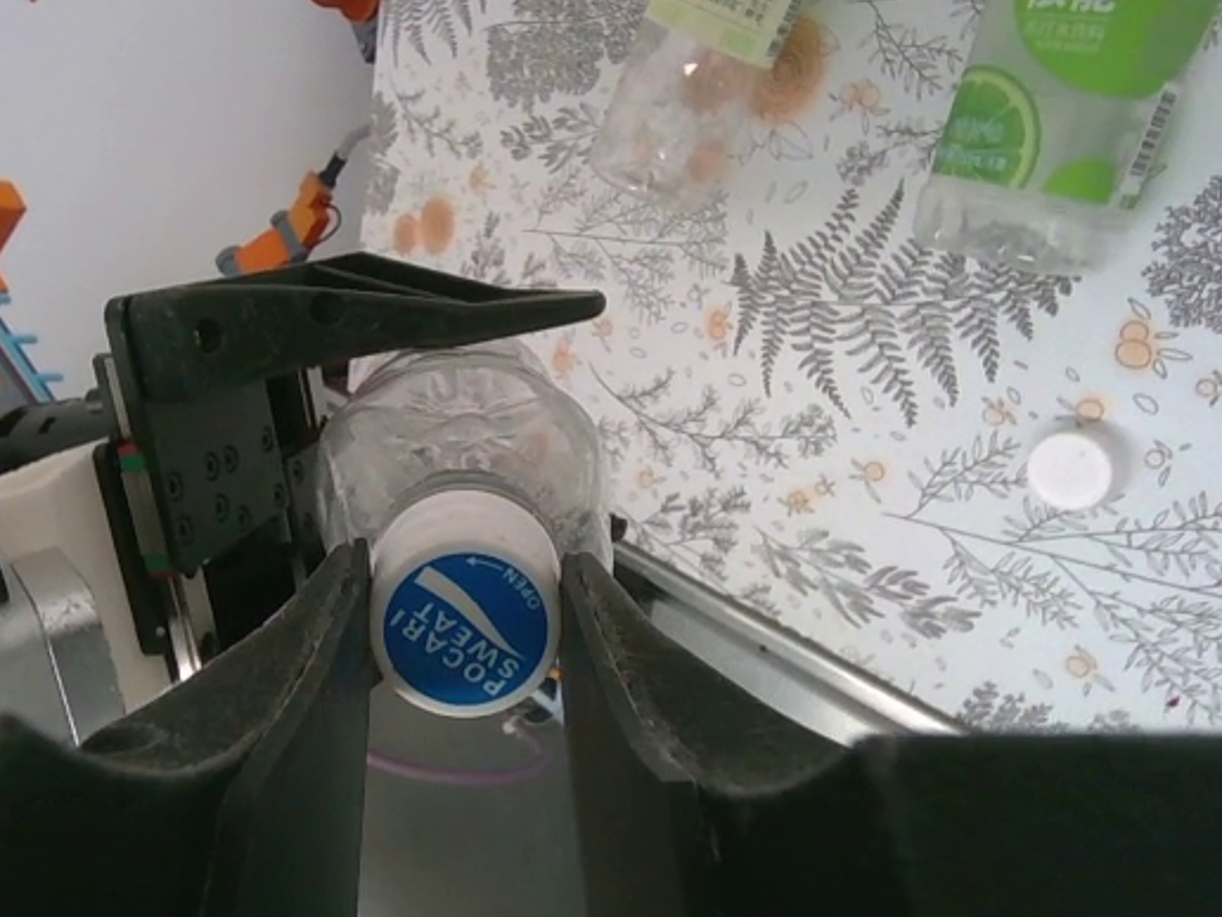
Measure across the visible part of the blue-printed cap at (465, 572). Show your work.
Physical size ≈ 3.7 cm
Endpoints: (465, 475), (465, 719)
Size in pixels = 719 − 475 = 244 px
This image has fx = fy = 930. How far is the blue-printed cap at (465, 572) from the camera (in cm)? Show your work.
Depth = focal length × physical size / size in pixels = 930 × 3.7 / 244 = 14.1 cm
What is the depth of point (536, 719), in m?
0.61
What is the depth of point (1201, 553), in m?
0.32
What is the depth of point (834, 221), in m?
0.41
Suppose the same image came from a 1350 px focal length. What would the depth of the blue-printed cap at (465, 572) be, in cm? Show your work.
Depth = focal length × physical size / size in pixels = 1350 × 3.7 / 244 = 20.5 cm
